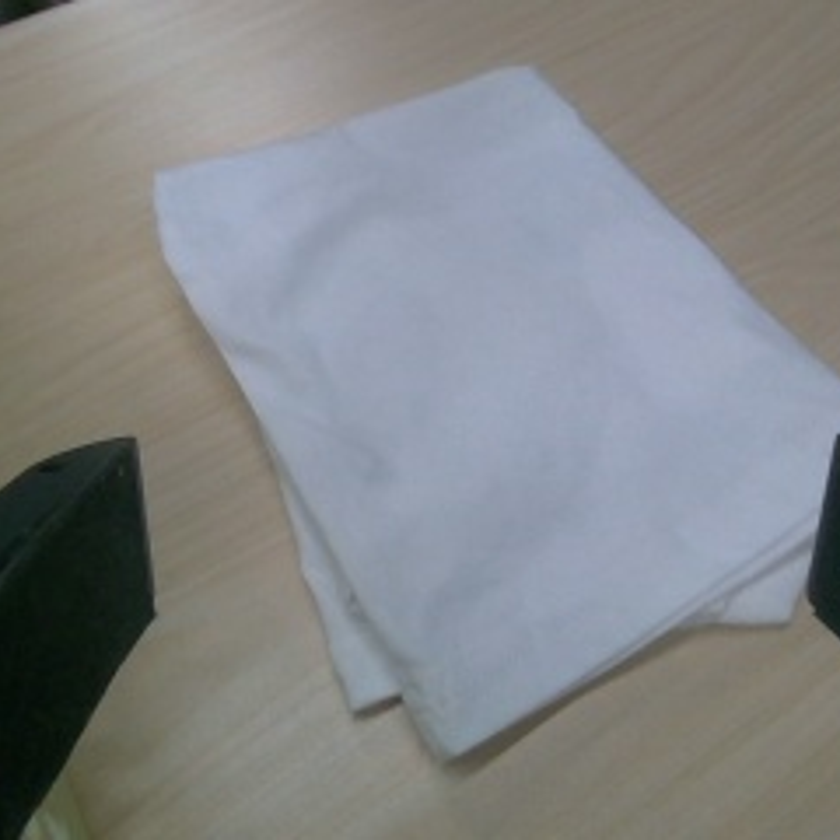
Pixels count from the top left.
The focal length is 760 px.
[INFO] the cloth located at (x=502, y=383)_width: 16.5 cm
[INFO] the cloth located at (x=502, y=383) distance from lens: 24.2 cm
